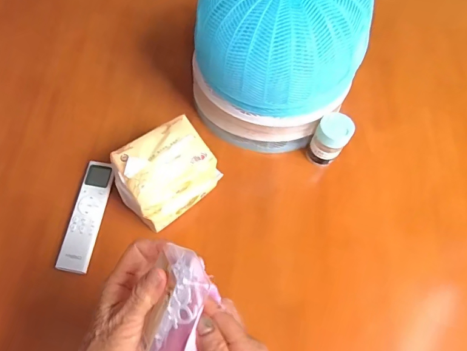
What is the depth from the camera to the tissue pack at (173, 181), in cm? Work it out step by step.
Opposite edges: (123, 202), (205, 143)
Actual span across the line of sight ≈ 14.7 cm
Span in pixels = √((205 − 123)² + (202 − 143)²) = 101 px
Focal length ≈ 380 px
Depth = focal length × actual span ÷ span in pixels = 380 × 14.7 ÷ 101 = 55.3 cm
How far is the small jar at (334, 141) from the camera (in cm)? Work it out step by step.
Opposite edges: (344, 114), (317, 164)
Actual span across the line of sight ≈ 8.7 cm
Span in pixels = √((344 − 317)² + (164 − 114)²) = 57 px
Depth = focal length × actual span ÷ span in pixels = 380 × 8.7 ÷ 57 = 58.0 cm
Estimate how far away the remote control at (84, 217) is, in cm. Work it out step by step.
Opposite edges: (104, 163), (69, 272)
Actual span across the line of sight ≈ 17.3 cm
Span in pixels = √((104 − 69)² + (272 − 163)²) = 114 px
Depth = focal length × actual span ÷ span in pixels = 380 × 17.3 ÷ 114 = 57.7 cm
